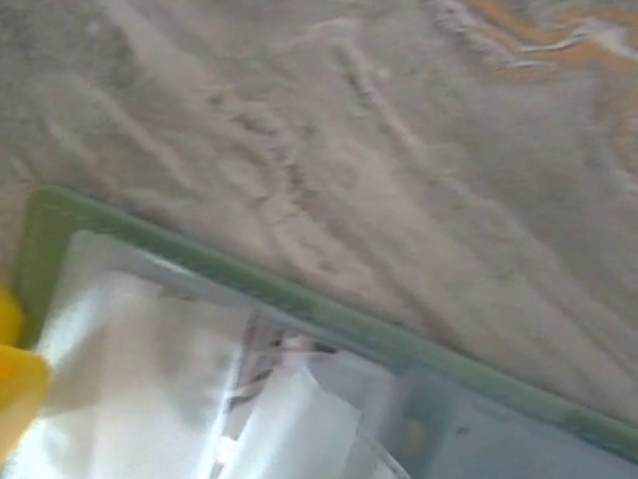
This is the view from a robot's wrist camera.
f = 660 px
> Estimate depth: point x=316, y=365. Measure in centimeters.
~11 cm
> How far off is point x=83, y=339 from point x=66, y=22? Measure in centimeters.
~6 cm
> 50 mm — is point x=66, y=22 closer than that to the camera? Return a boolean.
false
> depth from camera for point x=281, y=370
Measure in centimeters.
~11 cm
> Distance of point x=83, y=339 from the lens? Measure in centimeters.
~12 cm
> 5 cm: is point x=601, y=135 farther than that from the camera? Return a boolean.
true
